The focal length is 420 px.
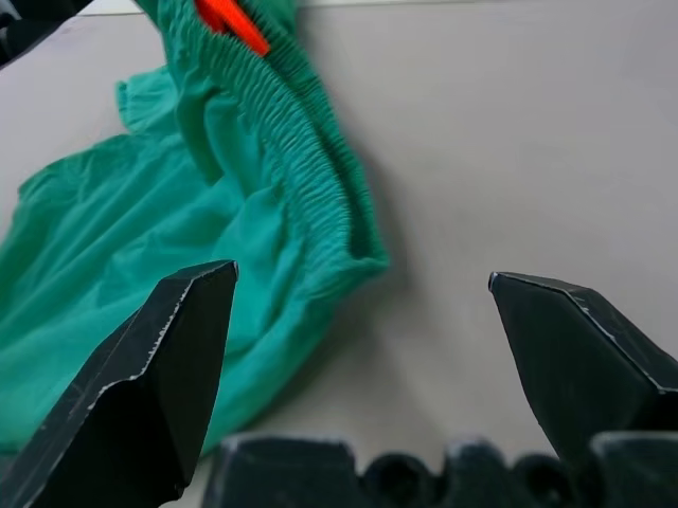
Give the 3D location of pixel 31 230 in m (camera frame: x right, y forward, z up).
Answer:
(-0.214, 0.292, 0.012)

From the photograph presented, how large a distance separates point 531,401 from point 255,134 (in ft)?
0.582

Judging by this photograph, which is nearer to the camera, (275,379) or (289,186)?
(275,379)

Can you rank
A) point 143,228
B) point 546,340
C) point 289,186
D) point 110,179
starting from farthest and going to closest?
point 110,179, point 143,228, point 289,186, point 546,340

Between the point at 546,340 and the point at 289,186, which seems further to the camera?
the point at 289,186

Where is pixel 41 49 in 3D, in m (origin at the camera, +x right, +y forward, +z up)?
(-0.431, 0.612, 0.291)

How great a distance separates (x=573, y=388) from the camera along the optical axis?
0.232 ft

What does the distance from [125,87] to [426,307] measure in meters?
0.367

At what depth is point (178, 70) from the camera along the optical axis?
0.224 meters

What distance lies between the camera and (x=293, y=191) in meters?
0.191

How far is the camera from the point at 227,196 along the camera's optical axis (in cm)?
24.7

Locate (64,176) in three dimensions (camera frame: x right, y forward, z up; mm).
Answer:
(-204, 314, 53)

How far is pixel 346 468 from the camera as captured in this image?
1.90 inches

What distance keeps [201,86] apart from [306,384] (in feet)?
0.532

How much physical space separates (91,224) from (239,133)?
13.1 cm

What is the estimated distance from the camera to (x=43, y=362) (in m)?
0.217

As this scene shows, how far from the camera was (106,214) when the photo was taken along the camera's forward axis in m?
0.279

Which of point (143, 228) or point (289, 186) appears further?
point (143, 228)

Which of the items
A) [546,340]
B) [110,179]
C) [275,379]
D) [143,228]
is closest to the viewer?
[546,340]

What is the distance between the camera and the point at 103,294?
0.729 ft

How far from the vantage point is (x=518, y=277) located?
0.092m

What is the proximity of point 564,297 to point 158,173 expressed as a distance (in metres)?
0.280

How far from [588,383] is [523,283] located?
0.025 metres
